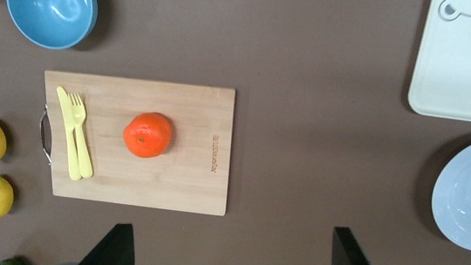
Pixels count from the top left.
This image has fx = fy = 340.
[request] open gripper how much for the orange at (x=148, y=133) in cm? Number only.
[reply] 7.8
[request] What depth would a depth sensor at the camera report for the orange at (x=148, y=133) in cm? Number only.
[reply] 53.7
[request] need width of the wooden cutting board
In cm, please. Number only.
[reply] 32.3
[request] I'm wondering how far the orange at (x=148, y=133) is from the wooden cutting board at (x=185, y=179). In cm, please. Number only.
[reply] 12.4
